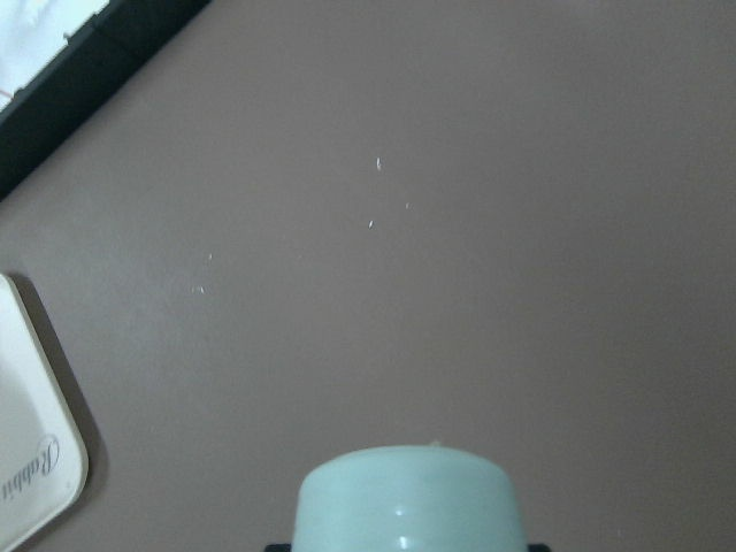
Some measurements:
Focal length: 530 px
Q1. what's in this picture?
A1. A plain brownish surface with a rounded pale green object at the bottom, part of a white item marked "Rabbit" on the left, and a black edge with something white behind it in the top left corner.

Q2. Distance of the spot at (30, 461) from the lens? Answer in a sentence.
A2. The distance between the lens and the spot at (30, 461) is 43.5 centimeters.

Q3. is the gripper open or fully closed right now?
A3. It isn't fully closed, as the dark tips at the bottom edge are apart.

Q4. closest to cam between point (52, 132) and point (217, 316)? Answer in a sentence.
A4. From the camera's viewpoint, the closer of point (52, 132) and point (217, 316) is point (217, 316).

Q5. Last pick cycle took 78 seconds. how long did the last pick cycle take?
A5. The last pick cycle took 78 seconds.

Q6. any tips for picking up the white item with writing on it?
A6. Grip gently by its edges.

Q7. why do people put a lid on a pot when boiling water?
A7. A lid traps the heat, so the water boils faster.

